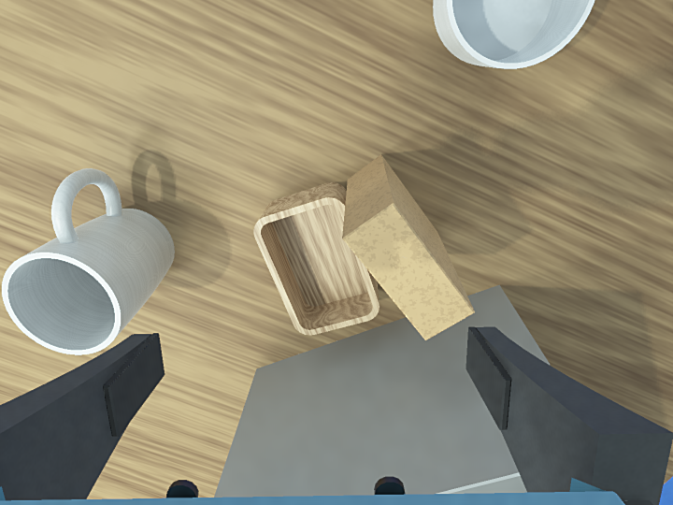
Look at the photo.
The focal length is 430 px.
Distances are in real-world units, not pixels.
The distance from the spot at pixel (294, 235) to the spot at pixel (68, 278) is 16.4 cm.
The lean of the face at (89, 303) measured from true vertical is 2 deg.
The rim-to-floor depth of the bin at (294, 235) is 3.4 cm.
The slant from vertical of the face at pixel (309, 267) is 90 deg.
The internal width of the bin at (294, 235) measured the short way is 5.6 cm.
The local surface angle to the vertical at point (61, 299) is 1 deg.
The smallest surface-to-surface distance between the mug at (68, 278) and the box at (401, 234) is 14.2 cm.
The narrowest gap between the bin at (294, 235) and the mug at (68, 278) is 7.4 cm.
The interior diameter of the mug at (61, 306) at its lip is 6.4 cm.
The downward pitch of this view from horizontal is 66 deg.
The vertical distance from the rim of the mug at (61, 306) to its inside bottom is 9.1 cm.
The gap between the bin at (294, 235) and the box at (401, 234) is 0.6 cm.
